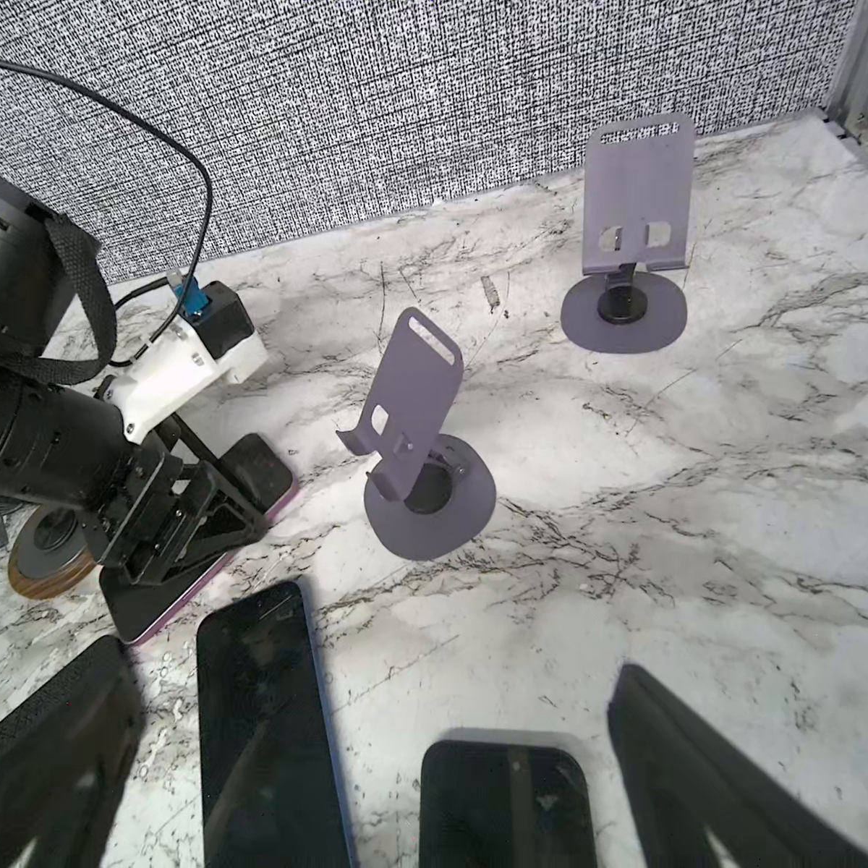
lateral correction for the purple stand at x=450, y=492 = right
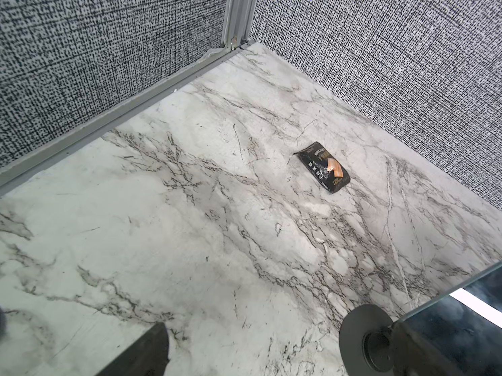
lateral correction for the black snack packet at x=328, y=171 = right
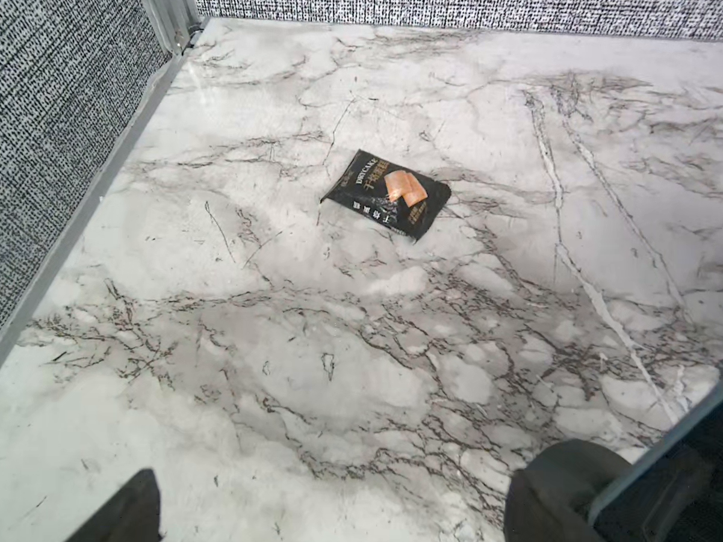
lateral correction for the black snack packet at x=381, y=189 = right
